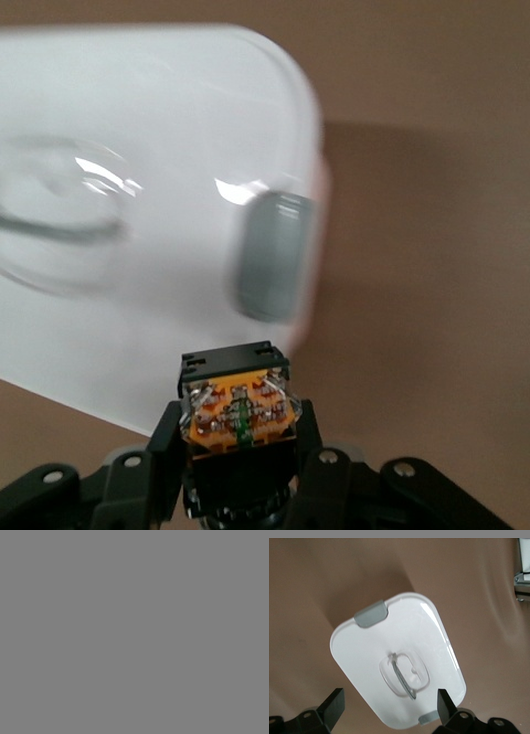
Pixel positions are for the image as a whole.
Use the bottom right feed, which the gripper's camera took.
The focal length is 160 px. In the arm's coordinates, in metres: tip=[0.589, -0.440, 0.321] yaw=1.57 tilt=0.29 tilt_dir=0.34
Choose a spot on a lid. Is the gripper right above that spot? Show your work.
Lid: pixel (371, 661)
Where the gripper would land: (386, 638)
Offset right in the picture ≈ -0.037 m
Offset up in the picture ≈ -0.051 m
Picture right, in the arm's axes = (cos(yaw), sin(yaw)) = (cos(1.57), sin(1.57)) = (0.001, 1.000)
Picture up, in the arm's axes = (-sin(yaw), cos(yaw)) = (-1.000, 0.001)
Move = offset right * picture right + offset up * picture up = -0.037 * (0.001, 1.000) + (-0.051) * (-1.000, 0.001) = (0.051, -0.037) m
Target = tip + move = (0.589, -0.440) + (0.051, -0.037) = (0.640, -0.477) m
Length of the move = sqrt(0.051^2 + (-0.037)^2) = 0.063 m
Lined up (within 0.02 m)? 0.063 >= 0.02, so no
